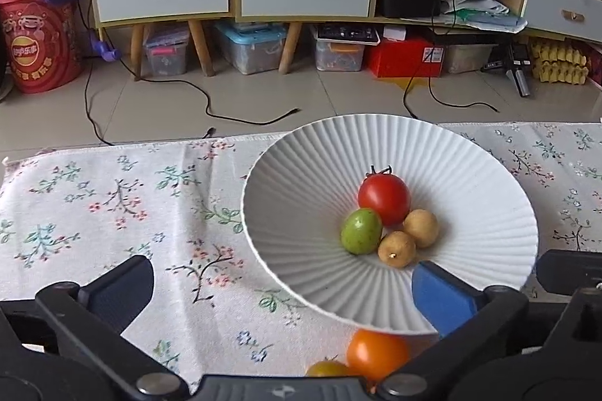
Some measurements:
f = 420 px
Which direction, left or right, would you tug the flowered cloth at x=69, y=213 to get it nearer the middle of the image? -> right
Because of the flowered cloth at x=69, y=213, which side of the frame is the safe lane, left or right? -> right
